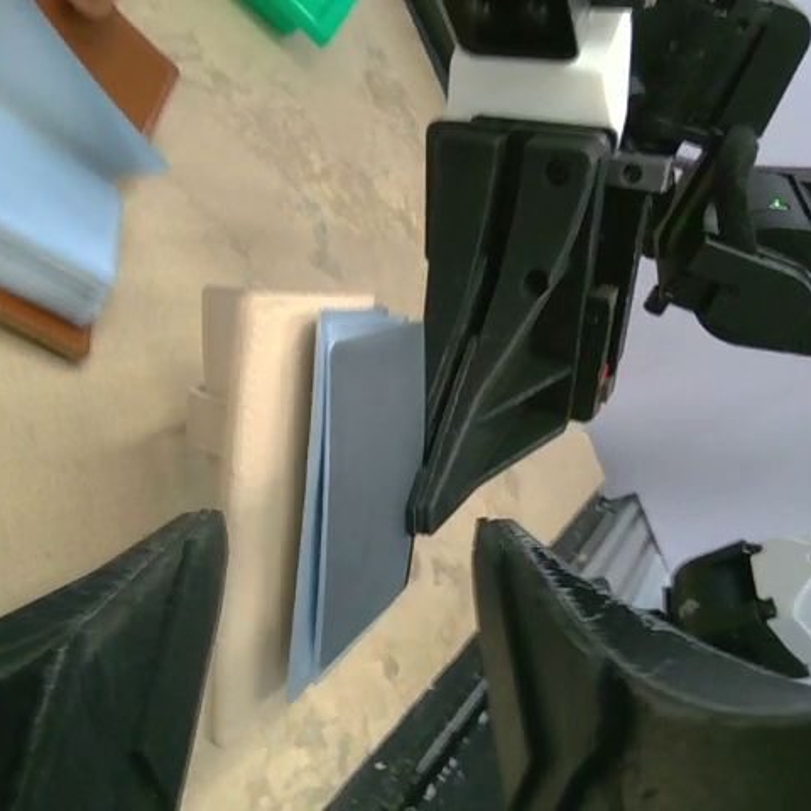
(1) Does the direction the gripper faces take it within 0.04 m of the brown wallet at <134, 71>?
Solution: Nope.
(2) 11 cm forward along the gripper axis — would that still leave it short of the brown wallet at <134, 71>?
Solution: Yep.
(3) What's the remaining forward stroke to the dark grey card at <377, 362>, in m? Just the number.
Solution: 0.051
